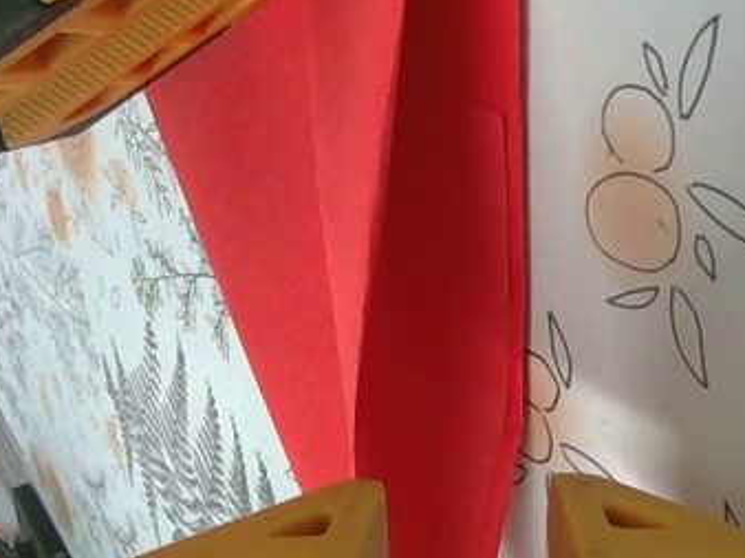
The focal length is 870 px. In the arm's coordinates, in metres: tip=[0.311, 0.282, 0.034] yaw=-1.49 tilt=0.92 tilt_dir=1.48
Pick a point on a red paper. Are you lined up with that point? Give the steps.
Red paper: at (344, 137)
Where the gripper would land if lowered vertically: (595, 454)
Gap right in the picture ≈ -0.044 m
Gap up in the picture ≈ 0.032 m
Picture right, in the arm's axes = (cos(yaw), sin(yaw)) = (cos(-1.49), sin(-1.49)) = (0.081, -0.997)
Picture up, in the arm's axes = (-sin(yaw), cos(yaw)) = (0.997, 0.081)
Move = gap right × picture right + gap up × picture up = -0.044 × (0.081, -0.997) + 0.032 × (0.997, 0.081) = (0.028, 0.046) m
New position = tip + move = (0.311, 0.282) + (0.028, 0.046) = (0.339, 0.328) m
Distance to move = √(0.028² + 0.046²) = 0.054 m
Lined up (within 0.02 m)? 0.054 ≥ 0.02, so no
